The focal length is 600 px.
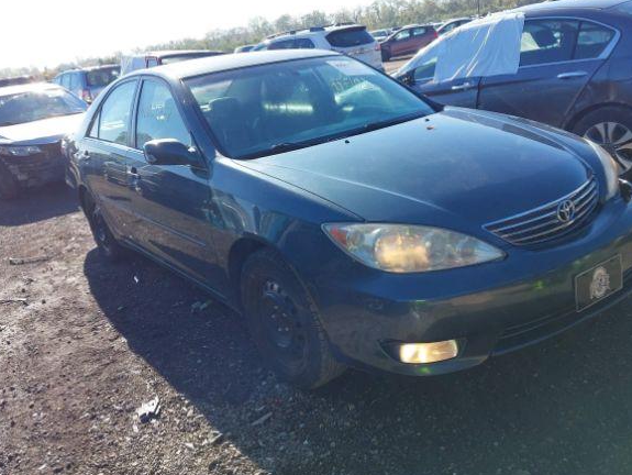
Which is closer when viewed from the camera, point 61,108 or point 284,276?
point 284,276

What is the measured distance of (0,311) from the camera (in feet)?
16.2

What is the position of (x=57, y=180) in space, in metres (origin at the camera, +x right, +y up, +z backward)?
(-3.75, 0.82, -8.81)

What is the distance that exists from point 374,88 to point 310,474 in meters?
2.58

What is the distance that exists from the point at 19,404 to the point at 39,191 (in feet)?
22.4

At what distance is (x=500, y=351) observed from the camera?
8.01 feet

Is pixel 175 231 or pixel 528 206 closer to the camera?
pixel 528 206

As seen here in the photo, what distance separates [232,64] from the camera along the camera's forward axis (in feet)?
13.2

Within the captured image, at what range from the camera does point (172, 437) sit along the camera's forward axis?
2978mm

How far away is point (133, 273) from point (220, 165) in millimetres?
2417

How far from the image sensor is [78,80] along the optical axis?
680 inches

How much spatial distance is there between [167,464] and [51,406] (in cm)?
104

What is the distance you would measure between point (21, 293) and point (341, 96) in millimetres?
3329

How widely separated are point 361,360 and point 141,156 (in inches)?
89.6

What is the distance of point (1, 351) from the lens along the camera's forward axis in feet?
13.9

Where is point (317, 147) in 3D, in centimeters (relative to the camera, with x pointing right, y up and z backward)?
(1, 49, -328)

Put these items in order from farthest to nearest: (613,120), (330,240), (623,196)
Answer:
1. (613,120)
2. (623,196)
3. (330,240)

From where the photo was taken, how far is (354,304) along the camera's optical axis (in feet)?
8.10

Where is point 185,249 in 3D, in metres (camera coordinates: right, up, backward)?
(-0.81, -0.07, -3.75)

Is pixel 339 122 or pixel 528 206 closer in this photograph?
pixel 528 206

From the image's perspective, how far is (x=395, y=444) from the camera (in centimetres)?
260

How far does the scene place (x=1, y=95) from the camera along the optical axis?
9966 millimetres

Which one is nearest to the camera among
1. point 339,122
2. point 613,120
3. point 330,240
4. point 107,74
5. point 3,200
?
point 330,240
